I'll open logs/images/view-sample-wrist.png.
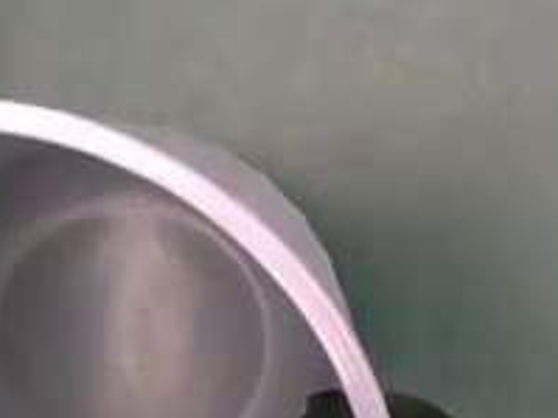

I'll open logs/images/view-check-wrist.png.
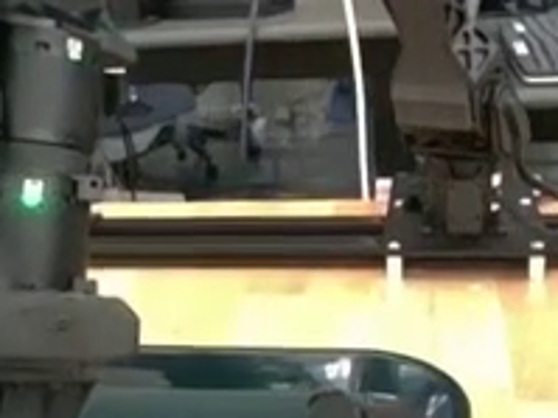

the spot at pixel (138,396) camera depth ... 544 millimeters
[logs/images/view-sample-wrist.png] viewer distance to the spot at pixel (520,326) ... 176 millimeters
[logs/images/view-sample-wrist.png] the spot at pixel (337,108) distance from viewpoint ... 182 millimeters
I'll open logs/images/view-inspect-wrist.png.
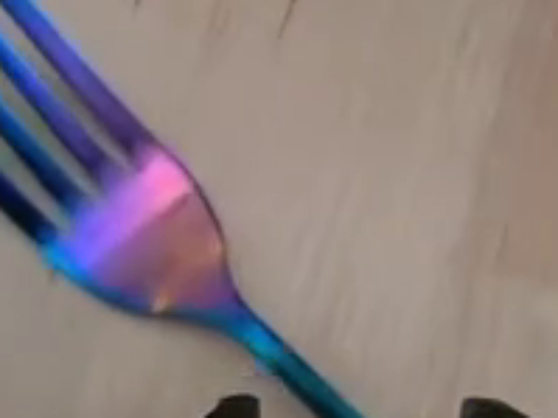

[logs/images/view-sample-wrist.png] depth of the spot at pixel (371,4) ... 182 millimeters
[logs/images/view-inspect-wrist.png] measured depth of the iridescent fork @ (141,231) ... 136 millimeters
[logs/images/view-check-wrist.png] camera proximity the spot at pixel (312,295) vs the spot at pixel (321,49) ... The spot at pixel (312,295)
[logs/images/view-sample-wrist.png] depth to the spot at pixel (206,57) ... 186 millimeters
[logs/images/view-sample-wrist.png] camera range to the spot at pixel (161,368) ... 155 millimeters
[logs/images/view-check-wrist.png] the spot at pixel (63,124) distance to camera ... 346 millimeters
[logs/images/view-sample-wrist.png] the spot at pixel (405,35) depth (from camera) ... 181 millimeters
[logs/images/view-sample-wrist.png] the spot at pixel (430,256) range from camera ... 179 millimeters
